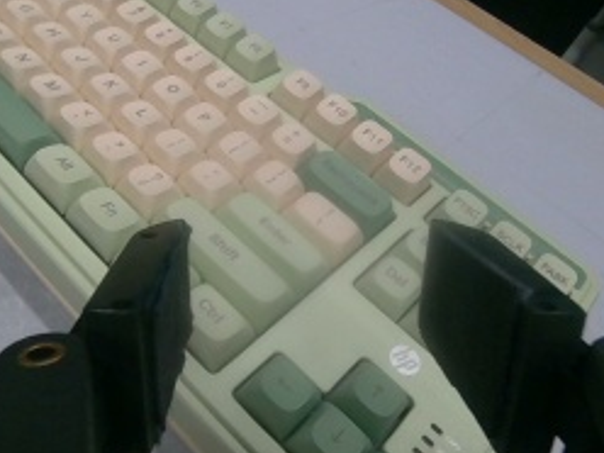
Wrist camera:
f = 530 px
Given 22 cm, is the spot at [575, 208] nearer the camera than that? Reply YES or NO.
NO
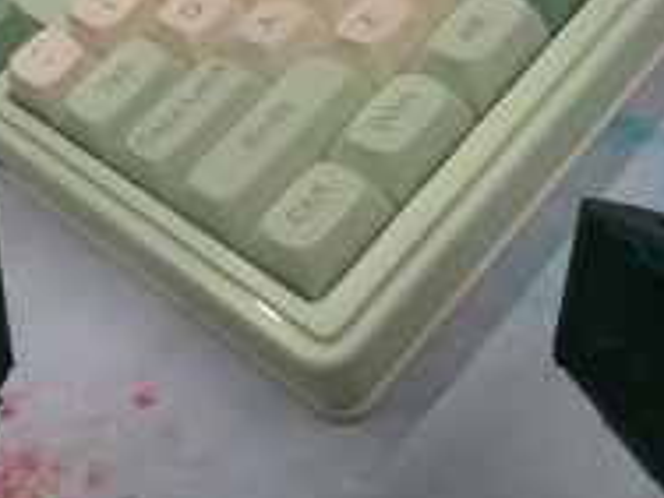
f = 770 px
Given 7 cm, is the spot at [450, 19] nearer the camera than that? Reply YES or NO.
NO
